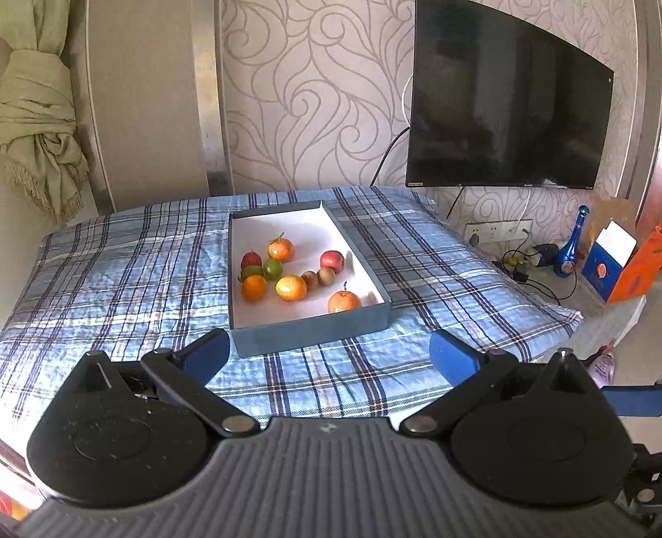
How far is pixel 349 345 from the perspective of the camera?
32.4 centimetres

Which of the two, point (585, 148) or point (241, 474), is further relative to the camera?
point (585, 148)

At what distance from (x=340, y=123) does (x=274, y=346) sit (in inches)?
24.33

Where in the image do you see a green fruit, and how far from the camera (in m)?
[272, 268], 0.415 m

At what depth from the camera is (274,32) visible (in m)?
0.575

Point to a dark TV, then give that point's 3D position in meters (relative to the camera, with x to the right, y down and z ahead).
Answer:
(505, 112), at (0.492, -0.417, 0.697)

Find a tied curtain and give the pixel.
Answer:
(37, 137)

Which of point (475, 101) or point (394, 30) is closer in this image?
point (394, 30)

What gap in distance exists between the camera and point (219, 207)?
1.995 ft

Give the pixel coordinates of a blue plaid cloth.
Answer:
[124,290]

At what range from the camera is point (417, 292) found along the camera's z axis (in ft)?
1.299

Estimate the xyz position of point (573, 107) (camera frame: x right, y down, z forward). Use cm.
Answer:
(82.7, -52.1, 70.7)

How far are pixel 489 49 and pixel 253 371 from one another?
34.41 inches

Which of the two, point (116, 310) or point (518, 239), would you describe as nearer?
point (116, 310)

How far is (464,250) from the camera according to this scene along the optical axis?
0.501 metres

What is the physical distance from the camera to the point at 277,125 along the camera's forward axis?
711mm

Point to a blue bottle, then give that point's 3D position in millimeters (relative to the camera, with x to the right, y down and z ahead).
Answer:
[569,248], at (958, -47, 969)

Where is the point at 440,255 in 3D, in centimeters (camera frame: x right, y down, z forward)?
(18.0, -0.9, 48.7)

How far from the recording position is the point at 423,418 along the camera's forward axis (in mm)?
63

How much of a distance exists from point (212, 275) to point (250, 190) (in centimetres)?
41.2

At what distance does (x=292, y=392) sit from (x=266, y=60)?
70.0 cm

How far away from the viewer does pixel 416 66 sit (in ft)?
1.971
